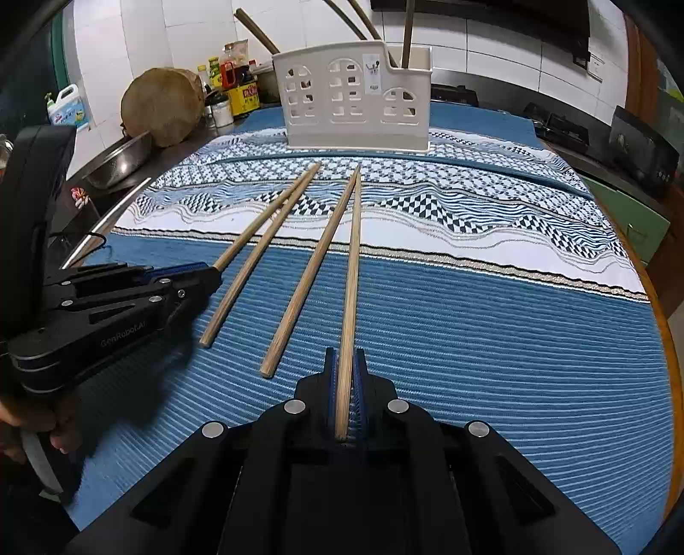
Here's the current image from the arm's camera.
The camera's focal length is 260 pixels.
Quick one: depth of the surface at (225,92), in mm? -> 600 mm
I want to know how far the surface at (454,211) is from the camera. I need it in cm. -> 20.6 cm
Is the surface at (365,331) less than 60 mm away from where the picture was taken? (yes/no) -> No
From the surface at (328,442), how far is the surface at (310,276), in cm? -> 11.7 cm
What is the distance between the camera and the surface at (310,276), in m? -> 0.169 m
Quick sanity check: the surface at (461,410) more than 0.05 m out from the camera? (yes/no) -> Yes
